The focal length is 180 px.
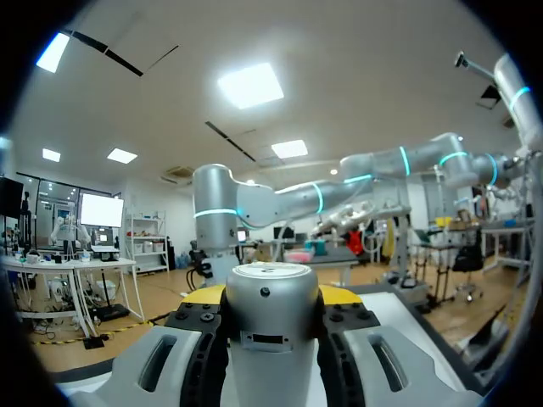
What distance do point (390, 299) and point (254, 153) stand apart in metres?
3.43

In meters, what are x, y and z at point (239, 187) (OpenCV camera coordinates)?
(-0.083, -0.050, 0.411)

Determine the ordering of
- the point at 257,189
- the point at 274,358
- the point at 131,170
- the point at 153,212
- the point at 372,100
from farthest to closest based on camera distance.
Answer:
the point at 153,212 → the point at 131,170 → the point at 372,100 → the point at 257,189 → the point at 274,358

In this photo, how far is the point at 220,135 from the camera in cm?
266.4

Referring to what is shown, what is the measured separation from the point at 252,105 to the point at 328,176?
3306mm

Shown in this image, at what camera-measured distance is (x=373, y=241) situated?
4258mm

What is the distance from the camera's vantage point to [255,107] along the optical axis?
6.906 feet

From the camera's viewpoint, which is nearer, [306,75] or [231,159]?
[306,75]

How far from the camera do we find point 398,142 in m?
2.85

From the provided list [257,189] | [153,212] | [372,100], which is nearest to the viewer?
[257,189]

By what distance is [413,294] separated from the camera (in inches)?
52.93

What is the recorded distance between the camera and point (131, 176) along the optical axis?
3.65 meters

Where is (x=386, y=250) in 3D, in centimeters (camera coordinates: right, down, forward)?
(264.1, 98.0, 362.5)

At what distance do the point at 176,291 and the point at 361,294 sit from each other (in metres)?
3.16

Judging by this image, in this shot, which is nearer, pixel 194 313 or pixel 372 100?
pixel 194 313

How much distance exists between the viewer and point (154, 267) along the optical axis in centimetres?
372.6

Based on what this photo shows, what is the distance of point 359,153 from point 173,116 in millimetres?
3603

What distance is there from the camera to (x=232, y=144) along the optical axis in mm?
3040

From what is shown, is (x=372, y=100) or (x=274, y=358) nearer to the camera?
(x=274, y=358)

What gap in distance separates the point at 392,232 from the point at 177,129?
4912 mm

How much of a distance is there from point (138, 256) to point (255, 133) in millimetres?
4065

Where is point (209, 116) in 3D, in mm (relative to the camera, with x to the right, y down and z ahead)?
(-927, -1299, 2149)

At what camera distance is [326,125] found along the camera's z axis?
8.535ft
